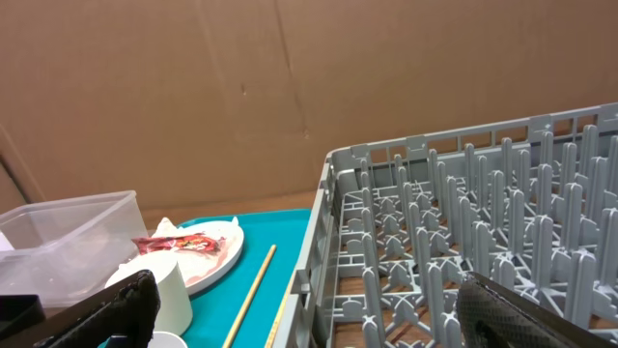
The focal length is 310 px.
What's the distance between the gripper's fingertips and the white cup seen at <159, 261>? Reply in plain English.
323 mm away.
